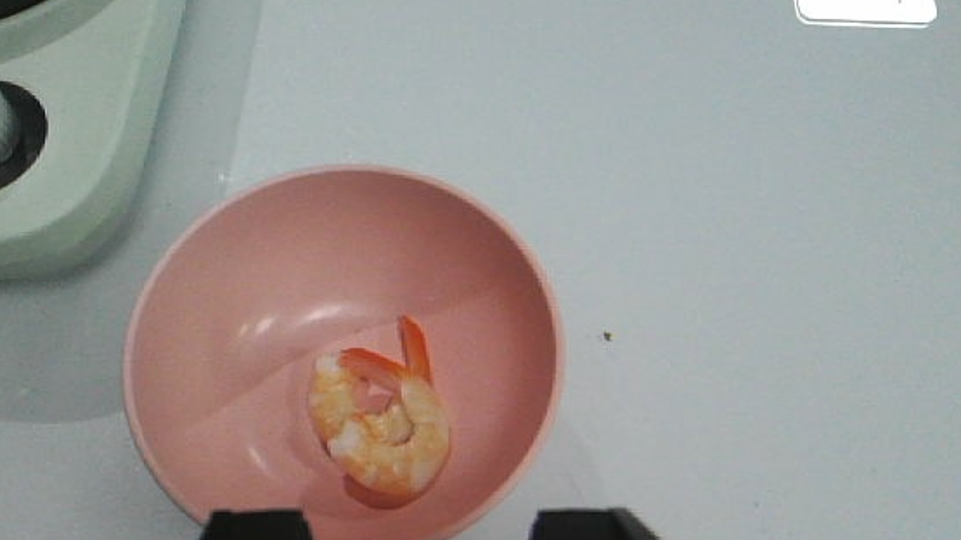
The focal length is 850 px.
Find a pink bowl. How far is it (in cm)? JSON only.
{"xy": [305, 269], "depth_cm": 31.4}
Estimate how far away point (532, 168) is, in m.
0.364
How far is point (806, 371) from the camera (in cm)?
32.0
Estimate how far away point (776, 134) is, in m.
0.368
